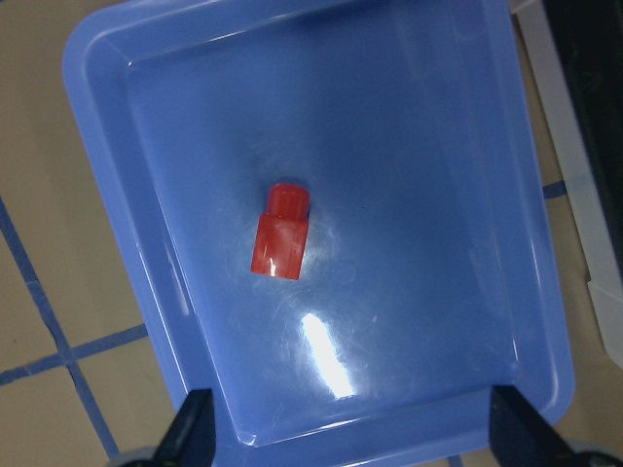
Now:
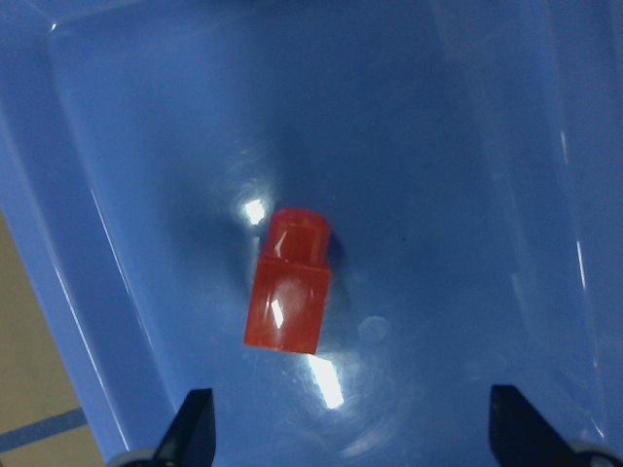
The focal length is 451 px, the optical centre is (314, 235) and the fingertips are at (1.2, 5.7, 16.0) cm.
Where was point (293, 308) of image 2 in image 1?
[282, 249]
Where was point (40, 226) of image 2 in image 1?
[122, 197]
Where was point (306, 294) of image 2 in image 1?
[291, 239]
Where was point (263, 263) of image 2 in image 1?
[263, 218]
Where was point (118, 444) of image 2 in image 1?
[170, 357]
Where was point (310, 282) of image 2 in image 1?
[294, 231]
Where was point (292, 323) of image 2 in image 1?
[282, 258]
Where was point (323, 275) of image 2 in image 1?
[303, 227]
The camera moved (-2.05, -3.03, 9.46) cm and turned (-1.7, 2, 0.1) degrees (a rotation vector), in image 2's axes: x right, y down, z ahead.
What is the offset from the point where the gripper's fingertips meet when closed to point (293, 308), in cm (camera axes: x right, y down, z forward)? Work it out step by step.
Same point in image 1: (282, 249)
Lens distortion: small
Corrected for the turn = (282, 249) rotated by (1.7, -2, -0.1) degrees = (266, 236)
Parallax in y = 236 - 308 = -72 px
Pixels from centre = 236 - 235 = 1 px
Depth = (focal length * move down - pixels from centre * move ahead) / parallax = (451 * (-3.03) - 1 * 9.46) / (-72) = (-1366.53 - 9.46) / (-72) = -1375.99 / (-72) = 19.1 cm
Right of the camera = (x - centre x) * depth / focal length = (293 - 314) * 19.1 / 451 = -0.9 cm
Down from the camera = (y - centre y) * depth / focal length = (308 - 235) * 19.1 / 451 = 3.1 cm
From the fingertips = (right, down, depth) - fingertips = (-0.9, 3.1, 19.1) - (1.2, 5.7, 16.0) = (-2.1, -2.6, 3.1) cm
Is that point where the fingertips would close? no
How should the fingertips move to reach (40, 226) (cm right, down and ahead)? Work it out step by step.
Same point in image 1: (122, 197)
Lens distortion: small
Corrected for the turn = (122, 197) rotated by (1.7, -2, -0.1) degrees = (102, 183)
Parallax in x = 102 - 40 = 62 px
Pixels from centre = 102 - 314 = -212 px
Depth = (focal length * move right - pixels from centre * move ahead) / parallax = (451 * (-2.05) - (-212) * 9.46) / 62 = (-924.55 - (-2005.52)) / 62 = 1080.97 / 62 = 17.4 cm
Right of the camera = (x - centre x) * depth / focal length = (40 - 314) * 17.4 / 451 = -10.6 cm
Down from the camera = (y - centre y) * depth / focal length = (226 - 235) * 17.4 / 451 = -0.3 cm
From the fingertips = (right, down, depth) - fingertips = (-10.6, -0.3, 17.4) - (1.2, 5.7, 16.0) = (-11.8, -6.0, 1.4) cm
Is that point where the fingertips would close? no
